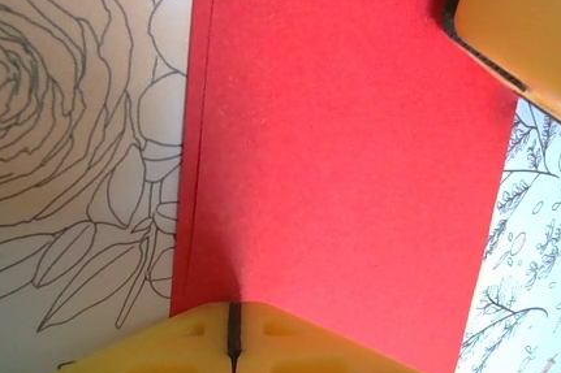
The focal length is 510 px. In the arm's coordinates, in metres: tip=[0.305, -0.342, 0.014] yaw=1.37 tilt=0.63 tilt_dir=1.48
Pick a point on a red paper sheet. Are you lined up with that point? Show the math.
Red paper sheet: pixel (346, 134)
Where the gripper would land, going straight down: (232, 326)
Offset right in the image ~ 0.025 m
Offset up in the image ~ 0.033 m
Image right, in the arm's axes = (cos(yaw), sin(yaw)) = (cos(1.37), sin(1.37)) = (0.199, 0.980)
Image up, in the arm's axes = (-sin(yaw), cos(yaw)) = (-0.980, 0.199)
Move = offset right * image right + offset up * image up = 0.025 * (0.199, 0.980) + 0.033 * (-0.980, 0.199) = (-0.027, 0.031) m
Target = tip + move = (0.305, -0.342) + (-0.027, 0.031) = (0.278, -0.311) m
Length of the move = sqrt((-0.027)**2 + 0.031**2) = 0.041 m
Lined up (within 0.02 m)? 0.041 >= 0.02, so no
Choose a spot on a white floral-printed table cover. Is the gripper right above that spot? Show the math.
White floral-printed table cover: pixel (547, 360)
Where the gripper would land, going straight down: (232, 326)
Offset right in the image ~ 0.189 m
Offset up in the image ~ -0.128 m
Image right, in the arm's axes = (cos(yaw), sin(yaw)) = (cos(1.37), sin(1.37)) = (0.199, 0.980)
Image up, in the arm's axes = (-sin(yaw), cos(yaw)) = (-0.980, 0.199)
Move = offset right * image right + offset up * image up = 0.189 * (0.199, 0.980) + (-0.128) * (-0.980, 0.199) = (0.163, 0.160) m
Target = tip + move = (0.305, -0.342) + (0.163, 0.160) = (0.468, -0.182) m
Length of the move = sqrt(0.163**2 + 0.160**2) = 0.228 m
Lined up (within 0.02 m)? 0.228 >= 0.02, so no
